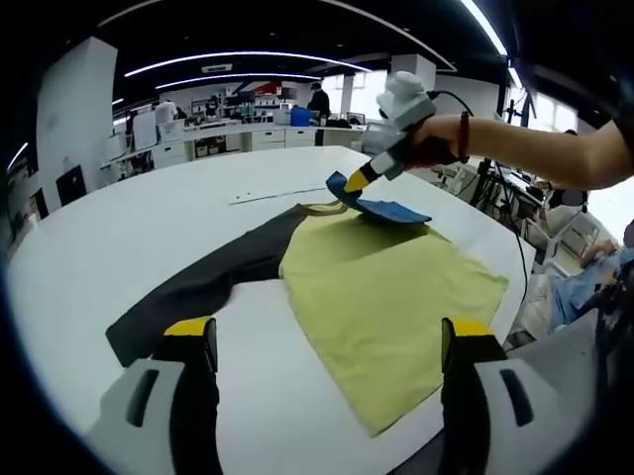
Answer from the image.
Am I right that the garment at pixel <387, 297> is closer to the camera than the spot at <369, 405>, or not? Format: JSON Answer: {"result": false}
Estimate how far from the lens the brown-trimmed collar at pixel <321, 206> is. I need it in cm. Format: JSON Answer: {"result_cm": 48.5}
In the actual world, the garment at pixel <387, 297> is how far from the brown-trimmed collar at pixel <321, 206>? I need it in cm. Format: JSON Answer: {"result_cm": 27.6}
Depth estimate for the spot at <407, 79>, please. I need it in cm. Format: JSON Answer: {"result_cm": 19.8}
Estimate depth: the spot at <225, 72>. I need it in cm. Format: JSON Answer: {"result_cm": 420.4}
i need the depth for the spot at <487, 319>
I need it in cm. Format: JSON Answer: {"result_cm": 23.6}
